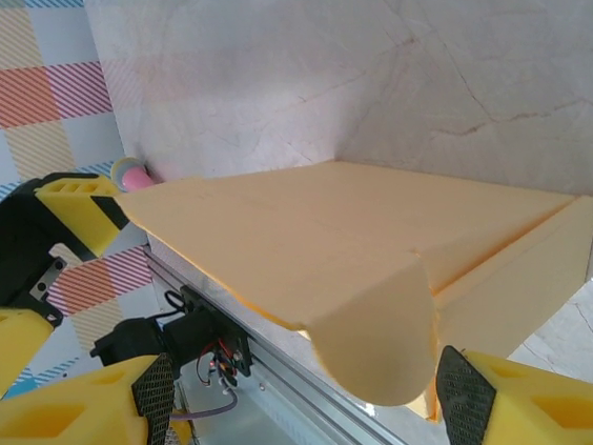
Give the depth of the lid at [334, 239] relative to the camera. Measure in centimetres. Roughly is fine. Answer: 13
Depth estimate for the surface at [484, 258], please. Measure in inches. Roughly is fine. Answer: 5
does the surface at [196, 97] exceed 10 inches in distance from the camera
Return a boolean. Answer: True
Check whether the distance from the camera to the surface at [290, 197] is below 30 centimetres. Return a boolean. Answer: True
